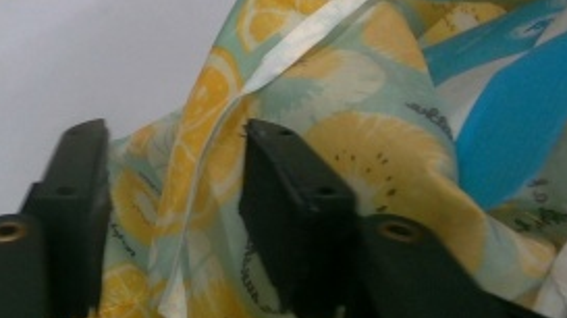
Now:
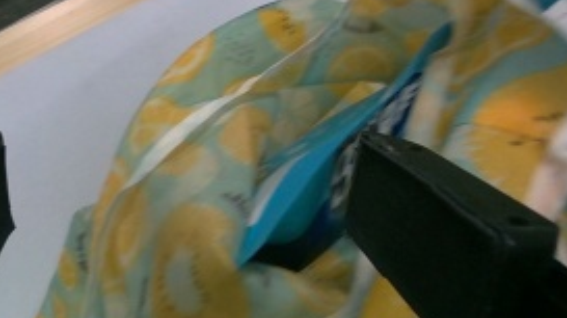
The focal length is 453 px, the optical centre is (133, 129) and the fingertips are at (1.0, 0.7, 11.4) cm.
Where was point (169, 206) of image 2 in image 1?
[314, 117]
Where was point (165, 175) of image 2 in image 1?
[294, 78]
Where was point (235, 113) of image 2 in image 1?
[378, 11]
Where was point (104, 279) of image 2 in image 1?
[192, 215]
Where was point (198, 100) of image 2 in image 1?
out of view
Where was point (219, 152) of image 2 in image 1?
[372, 55]
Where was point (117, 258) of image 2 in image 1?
[209, 188]
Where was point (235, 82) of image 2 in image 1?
out of view
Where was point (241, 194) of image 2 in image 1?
[435, 108]
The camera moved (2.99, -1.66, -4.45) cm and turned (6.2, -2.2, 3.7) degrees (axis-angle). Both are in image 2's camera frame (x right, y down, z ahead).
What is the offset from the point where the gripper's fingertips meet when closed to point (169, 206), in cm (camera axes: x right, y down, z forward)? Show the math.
In image 1: (314, 117)
Lens distortion: small
Corrected for the turn = (314, 117) rotated by (-6.2, 2.2, -3.7) degrees = (335, 154)
Shift in x = 335 - 169 = 166 px
Pixels from centre = 335 - 133 = 202 px
Depth = (focal length * move right - pixels from centre * move ahead) / shift = (453 * 2.99 - 202 * (-4.45)) / 166 = (1354.47 - (-898.9)) / 166 = 2253.37 / 166 = 13.6 cm
Right of the camera = (x - centre x) * depth / focal length = (169 - 133) * 13.6 / 453 = 1.1 cm
Down from the camera = (y - centre y) * depth / focal length = (206 - 129) * 13.6 / 453 = 2.3 cm
From the fingertips = (right, down, depth) - fingertips = (1.1, 2.3, 13.6) - (1.0, 0.7, 11.4) = (0.1, 1.6, 2.2) cm
Between the fingers? no
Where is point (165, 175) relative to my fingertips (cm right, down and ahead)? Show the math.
In image 1: (294, 78)
Lens distortion: small
Corrected for the turn = (294, 78) rotated by (-6.2, 2.2, -3.7) degrees = (310, 116)
Shift in x = 310 - 165 = 145 px
Pixels from centre = 310 - 133 = 177 px
Depth = (focal length * move right - pixels from centre * move ahead) / shift = (453 * 2.99 - 177 * (-4.45)) / 145 = (1354.47 - (-787.65)) / 145 = 2142.12 / 145 = 14.8 cm
Right of the camera = (x - centre x) * depth / focal length = (165 - 133) * 14.8 / 453 = 1.0 cm
Down from the camera = (y - centre y) * depth / focal length = (175 - 129) * 14.8 / 453 = 1.5 cm
From the fingertips = (right, down, depth) - fingertips = (1.0, 1.5, 14.8) - (1.0, 0.7, 11.4) = (0.0, 0.8, 3.4) cm
Between the fingers? no
